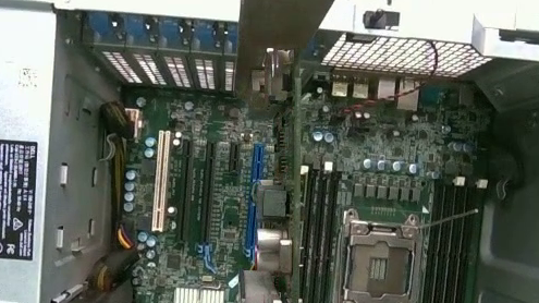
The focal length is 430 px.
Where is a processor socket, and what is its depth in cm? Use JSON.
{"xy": [379, 254], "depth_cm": 37.9}
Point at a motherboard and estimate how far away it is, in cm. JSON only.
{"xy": [393, 183], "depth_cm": 37.9}
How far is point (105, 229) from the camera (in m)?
0.35
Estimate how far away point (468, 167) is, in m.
0.38
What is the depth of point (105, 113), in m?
0.31
